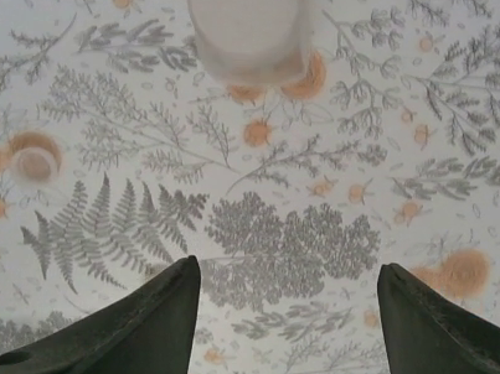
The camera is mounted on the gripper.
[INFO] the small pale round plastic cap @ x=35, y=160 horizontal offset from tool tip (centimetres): left: 20
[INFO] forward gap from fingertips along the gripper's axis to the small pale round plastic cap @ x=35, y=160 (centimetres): 19
